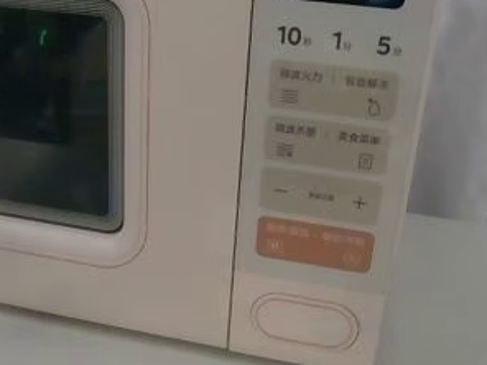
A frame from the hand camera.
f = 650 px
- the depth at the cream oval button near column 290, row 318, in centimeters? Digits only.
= 34.2
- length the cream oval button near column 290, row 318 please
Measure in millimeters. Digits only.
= 56
